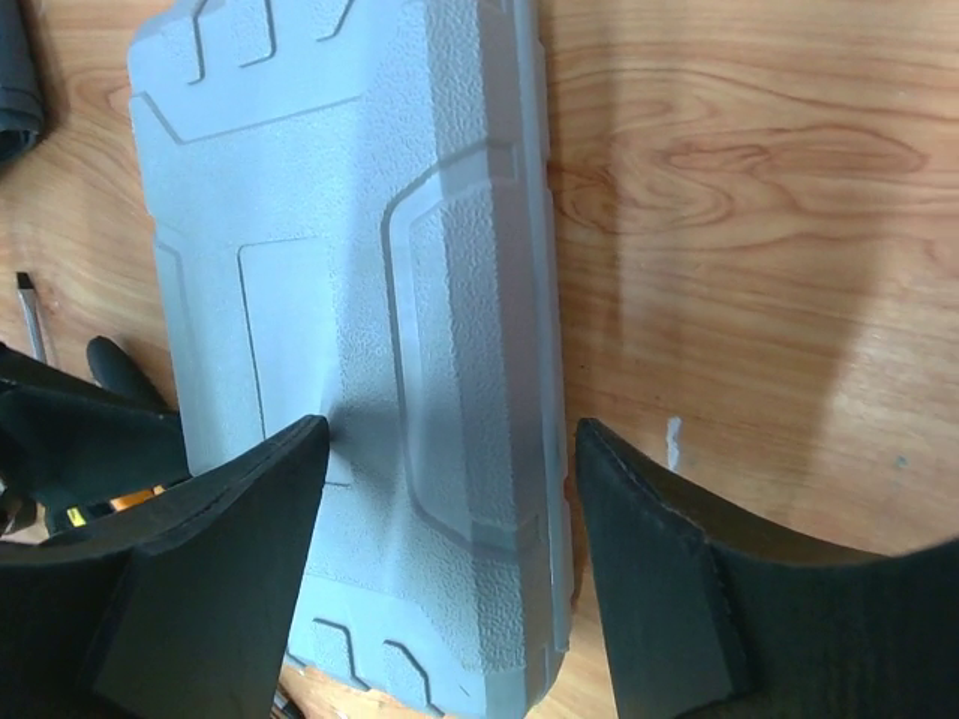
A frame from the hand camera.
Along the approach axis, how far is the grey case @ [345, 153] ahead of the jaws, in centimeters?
~4.0 centimeters.
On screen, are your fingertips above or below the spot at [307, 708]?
Above.
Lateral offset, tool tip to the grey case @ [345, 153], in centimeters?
2.3 centimeters to the left.
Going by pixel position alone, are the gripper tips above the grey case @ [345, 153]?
No.
